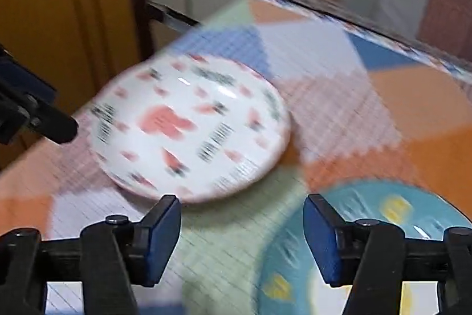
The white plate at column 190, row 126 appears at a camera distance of 45.1 cm.
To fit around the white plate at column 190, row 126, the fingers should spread 19.9 cm.
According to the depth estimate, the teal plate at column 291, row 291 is 30.2 cm from the camera.
